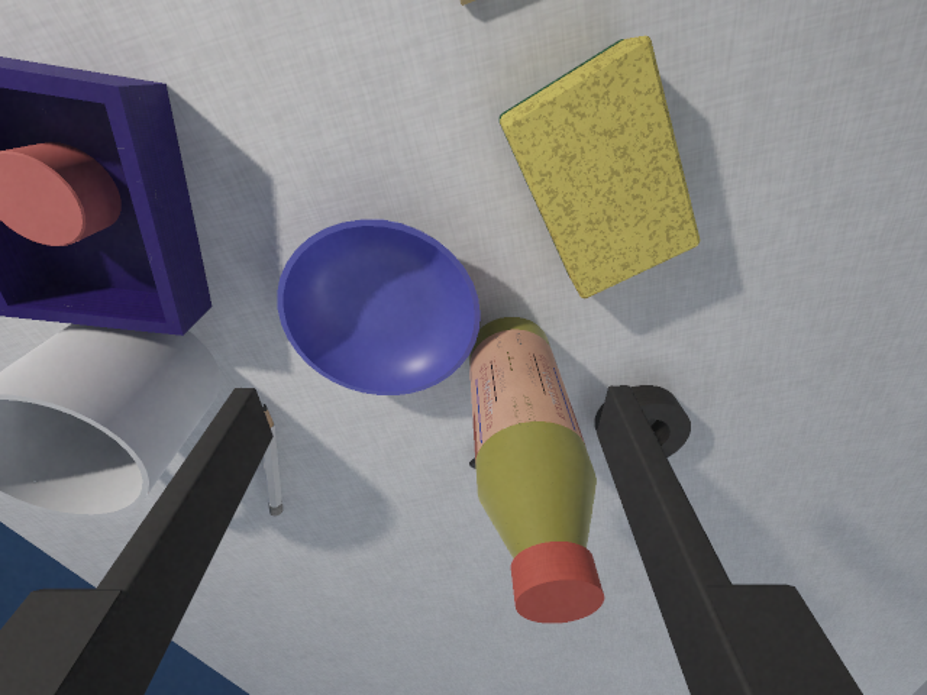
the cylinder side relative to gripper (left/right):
left
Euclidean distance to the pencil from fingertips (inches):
8.9
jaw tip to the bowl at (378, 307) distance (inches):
4.7
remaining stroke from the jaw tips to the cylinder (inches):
3.3
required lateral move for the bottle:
right
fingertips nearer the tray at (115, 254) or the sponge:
sponge
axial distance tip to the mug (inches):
1.9
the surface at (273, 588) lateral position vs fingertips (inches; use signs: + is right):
-7.1
